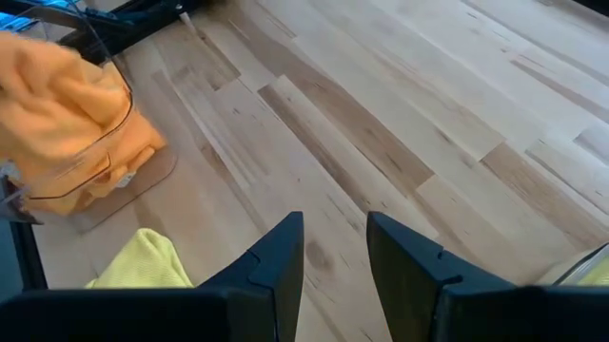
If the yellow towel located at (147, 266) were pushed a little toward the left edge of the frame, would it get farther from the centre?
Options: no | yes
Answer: yes
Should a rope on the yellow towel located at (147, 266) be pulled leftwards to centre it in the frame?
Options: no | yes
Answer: no
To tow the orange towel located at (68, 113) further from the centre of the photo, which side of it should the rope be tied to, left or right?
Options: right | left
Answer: left
